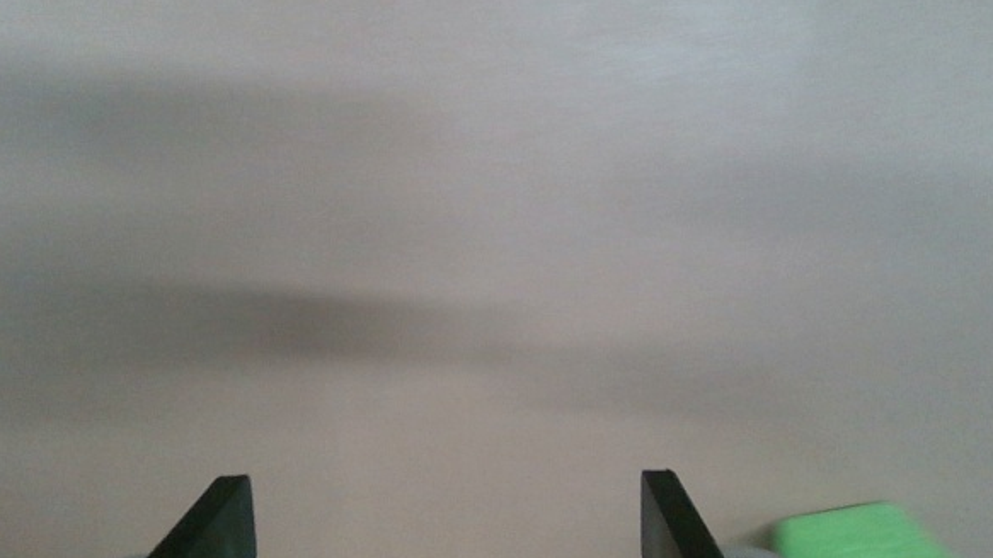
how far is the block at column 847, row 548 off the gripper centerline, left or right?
18.2 centimeters right
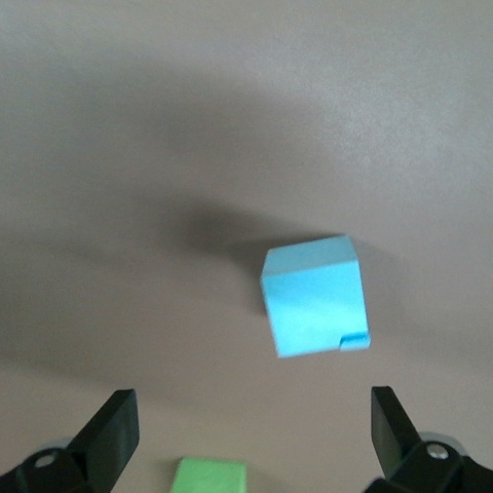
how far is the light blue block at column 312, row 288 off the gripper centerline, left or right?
3.1 centimeters right
